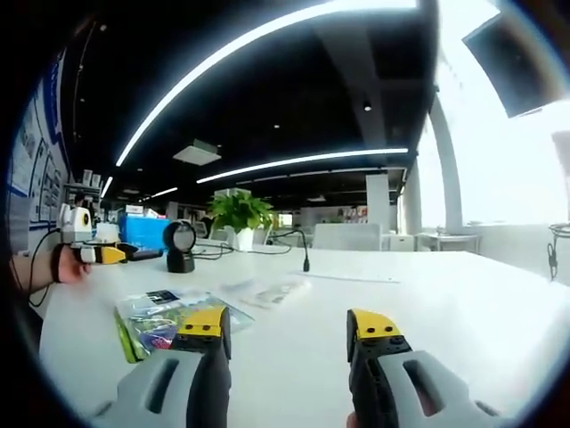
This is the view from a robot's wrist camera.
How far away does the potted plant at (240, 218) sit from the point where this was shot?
35.4 inches.
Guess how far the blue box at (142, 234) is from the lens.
22.3 inches.
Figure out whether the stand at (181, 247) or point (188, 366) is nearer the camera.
Point (188, 366).
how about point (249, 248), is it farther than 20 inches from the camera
Yes.
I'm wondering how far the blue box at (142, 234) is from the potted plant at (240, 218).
18.7 inches.
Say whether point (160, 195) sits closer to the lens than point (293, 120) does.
No.
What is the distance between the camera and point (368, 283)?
15.3 inches.
